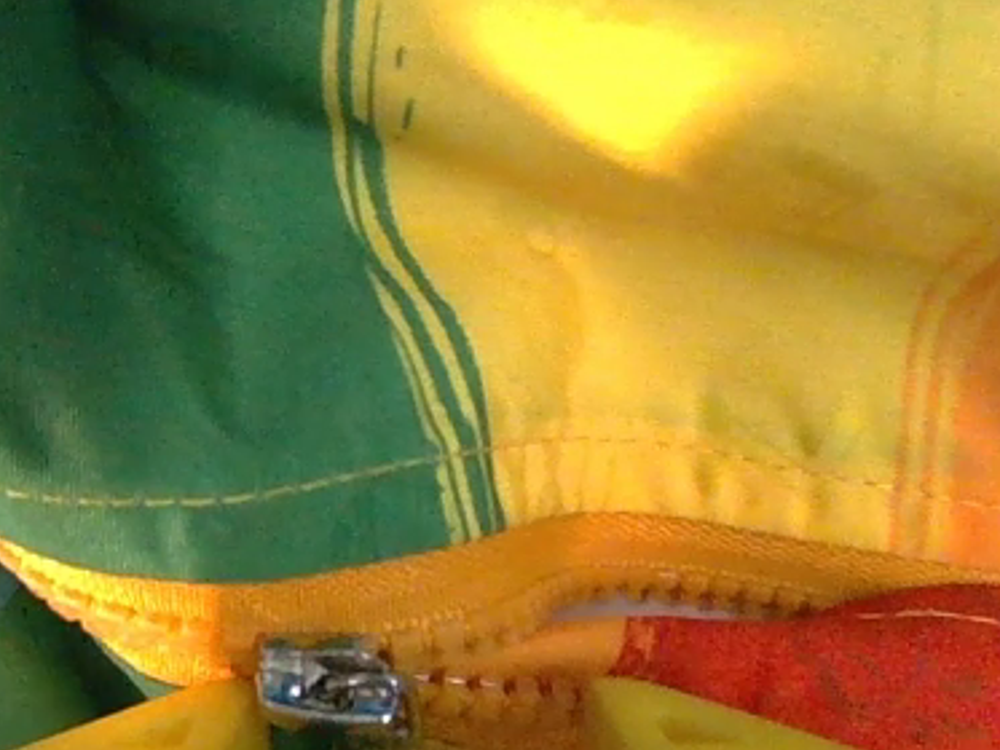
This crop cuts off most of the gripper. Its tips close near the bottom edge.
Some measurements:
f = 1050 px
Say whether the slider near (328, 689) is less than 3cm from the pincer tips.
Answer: Yes
